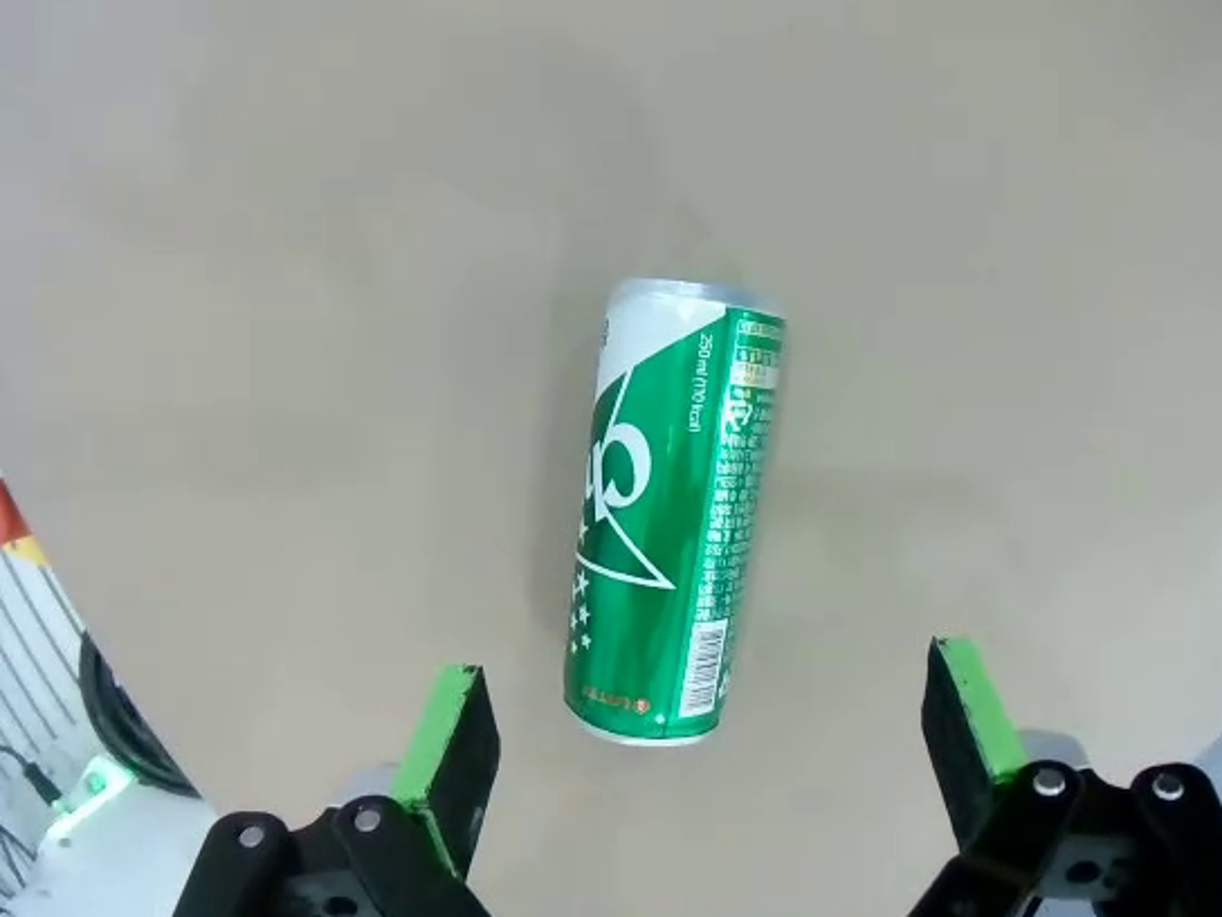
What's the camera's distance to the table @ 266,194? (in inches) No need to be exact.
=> about 11 in
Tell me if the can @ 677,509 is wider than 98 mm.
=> no
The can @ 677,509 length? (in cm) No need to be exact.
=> about 14 cm
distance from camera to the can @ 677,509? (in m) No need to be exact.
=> about 0.22 m
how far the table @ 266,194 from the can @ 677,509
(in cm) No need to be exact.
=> about 19 cm
